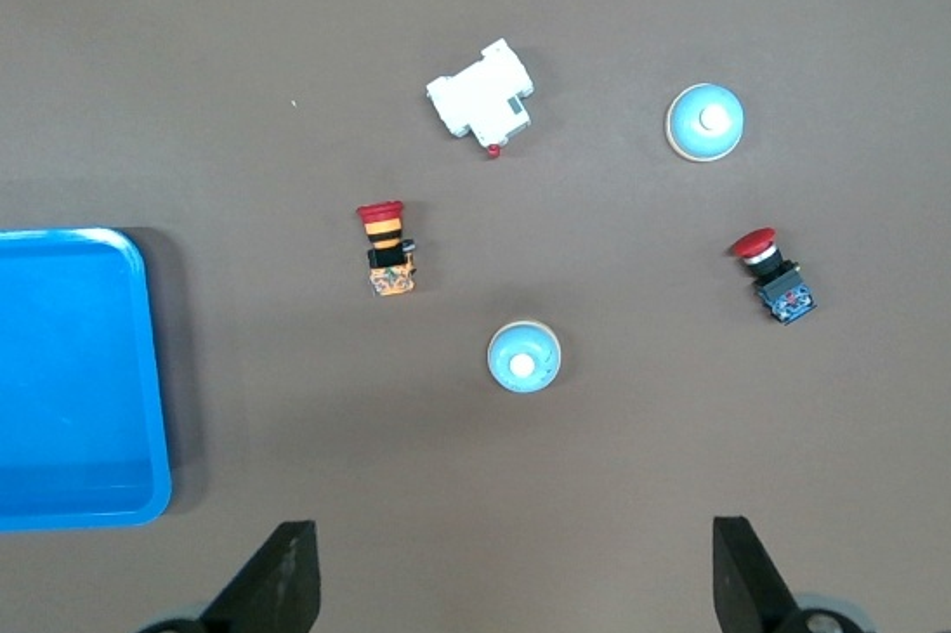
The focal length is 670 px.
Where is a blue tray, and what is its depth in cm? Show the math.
Pixel: (82, 432)
Endpoints: (85, 229), (85, 526)
Size in the image = 526 - 229 = 297 px
True size ≈ 26.2 cm
Distance = focal length · true size / size in the image = 670 · 26.2 / 297 = 59.1 cm
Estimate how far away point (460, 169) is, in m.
0.577
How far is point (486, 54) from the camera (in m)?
0.532
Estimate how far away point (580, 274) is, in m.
0.587
